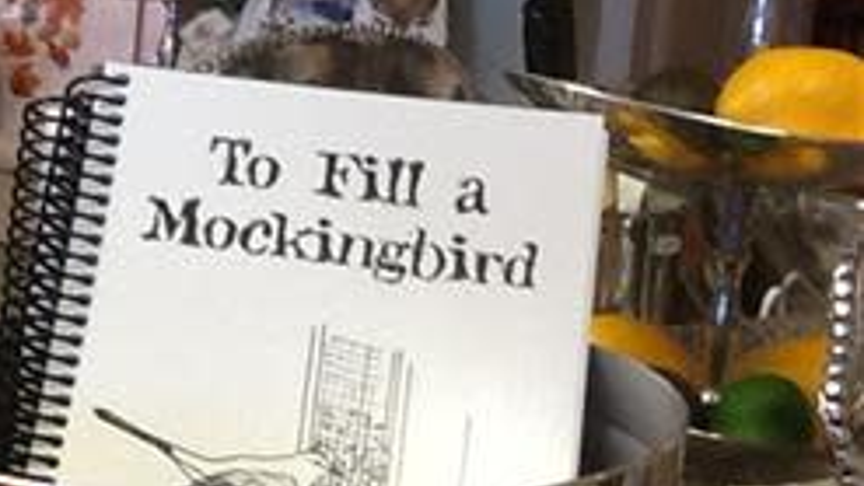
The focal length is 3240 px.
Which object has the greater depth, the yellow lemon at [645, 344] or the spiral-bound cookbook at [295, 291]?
the yellow lemon

